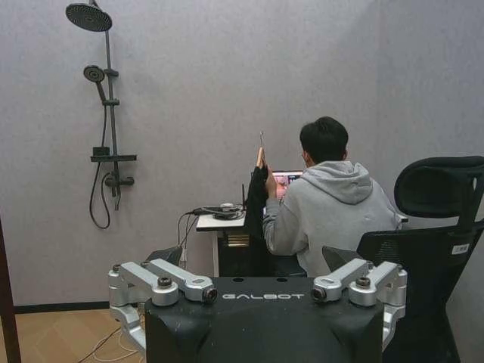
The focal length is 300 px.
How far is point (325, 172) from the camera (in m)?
1.10
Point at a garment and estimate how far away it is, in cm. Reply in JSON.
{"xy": [335, 203], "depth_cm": 105.5}
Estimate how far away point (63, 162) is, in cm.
203.1
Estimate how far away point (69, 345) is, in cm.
179.7
